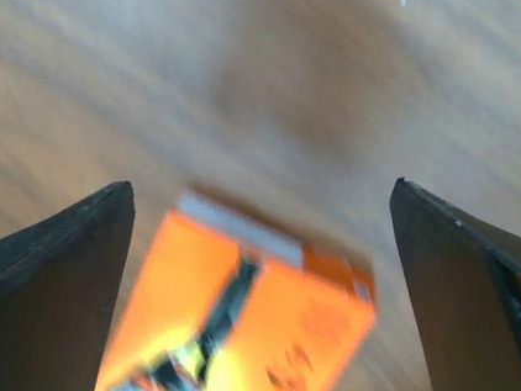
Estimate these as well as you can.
At what distance from the camera does the orange pack at (243, 325) appear? In centimeters, please. Format: JSON
=> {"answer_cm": 22.1}
Looking at the image, how far left or right of the fingertips is the orange pack at (243, 325)? In centimeters, please. Format: JSON Positive means right.
=> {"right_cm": -0.8}
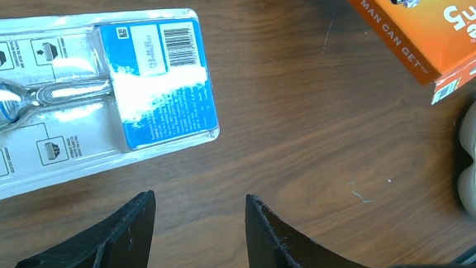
At what distance from the camera does the white-and-blue blister razor pack at (58, 99) appear? In centimeters, please. Format: JSON
=> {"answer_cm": 19.1}
Looking at the image, how far left or right of the fingertips is the white-and-blue blister razor pack at (58, 99)? In centimeters, please. Format: JSON Positive means right.
=> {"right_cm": -8.6}
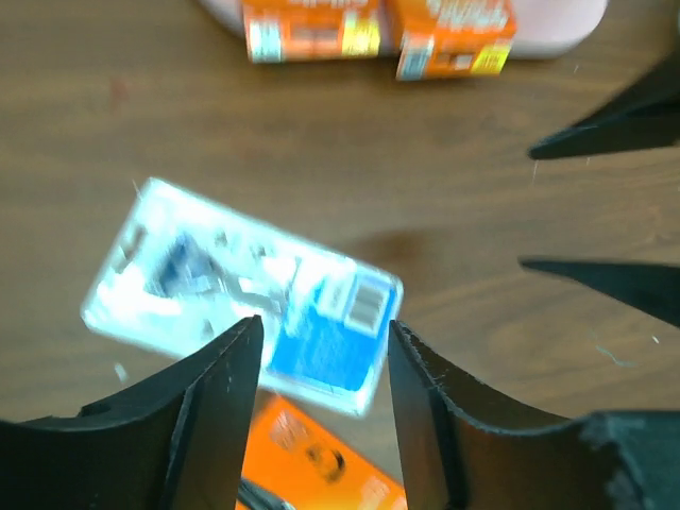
At what distance from the camera does the orange razor pack at (284, 29) appear? In centimeters, please. Format: JSON
=> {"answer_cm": 28.8}
Looking at the image, how far left or right of the fingertips is the orange razor pack at (284, 29)? In centimeters, please. Format: JSON Use signs: + is right.
=> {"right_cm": -3.4}
